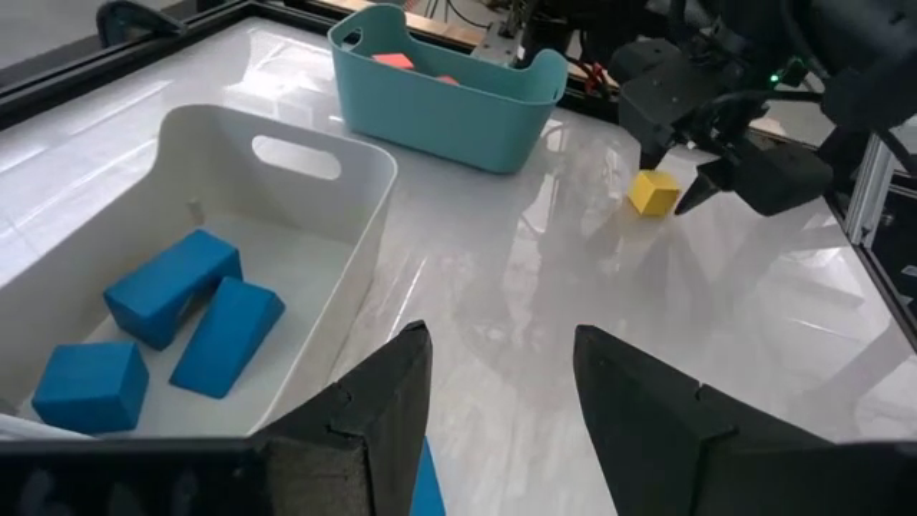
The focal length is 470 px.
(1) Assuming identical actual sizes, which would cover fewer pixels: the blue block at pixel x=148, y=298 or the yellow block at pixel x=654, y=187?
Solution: The yellow block
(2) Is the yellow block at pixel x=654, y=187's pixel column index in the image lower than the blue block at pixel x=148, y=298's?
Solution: No
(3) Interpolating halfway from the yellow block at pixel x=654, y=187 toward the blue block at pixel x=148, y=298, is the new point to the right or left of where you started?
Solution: Left
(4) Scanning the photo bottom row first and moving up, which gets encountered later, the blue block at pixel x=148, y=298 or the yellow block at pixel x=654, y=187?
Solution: The yellow block
